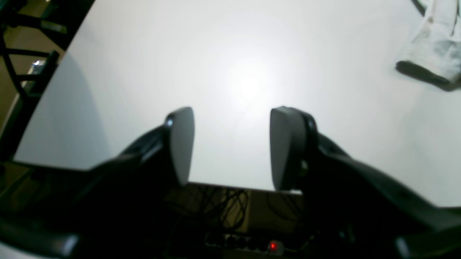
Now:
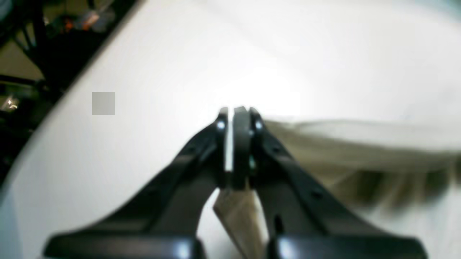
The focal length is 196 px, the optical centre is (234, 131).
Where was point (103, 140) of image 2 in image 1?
[131, 15]
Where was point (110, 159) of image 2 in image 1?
[139, 22]
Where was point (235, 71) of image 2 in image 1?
out of view
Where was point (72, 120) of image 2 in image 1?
[104, 12]
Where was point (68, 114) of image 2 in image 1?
[99, 10]
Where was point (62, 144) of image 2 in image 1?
[102, 26]
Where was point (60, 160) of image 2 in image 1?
[104, 33]
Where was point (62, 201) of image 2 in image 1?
[115, 50]
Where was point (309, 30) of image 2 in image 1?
out of view
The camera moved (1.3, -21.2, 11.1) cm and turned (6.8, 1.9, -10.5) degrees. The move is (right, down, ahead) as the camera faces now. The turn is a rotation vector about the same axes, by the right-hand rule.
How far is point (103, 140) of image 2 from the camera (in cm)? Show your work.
Match in image 1: (131, 15)
Lens distortion: small
Corrected for the turn = (131, 15) rotated by (-6.8, -1.9, 10.5) degrees = (149, 27)
Parallax in y = 27 - 140 = -113 px
Pixels from centre = 27 - 131 = -104 px
Depth = (focal length * move down - pixels from centre * move ahead) / parallax = (196 * (-21.2) - (-104) * 11.1) / (-113) = (-4155.2 - (-1154.4)) / (-113) = -3000.8 / (-113) = 26.6 cm
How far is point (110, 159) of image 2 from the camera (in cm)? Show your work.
Match in image 1: (139, 22)
Lens distortion: small
Corrected for the turn = (139, 22) rotated by (-6.8, -1.9, 10.5) degrees = (156, 34)
Parallax in y = 34 - 159 = -125 px
Pixels from centre = 34 - 131 = -97 px
Depth = (focal length * move down - pixels from centre * move ahead) / parallax = (196 * (-21.2) - (-97) * 11.1) / (-125) = (-4155.2 - (-1076.7)) / (-125) = -3078.5 / (-125) = 24.6 cm
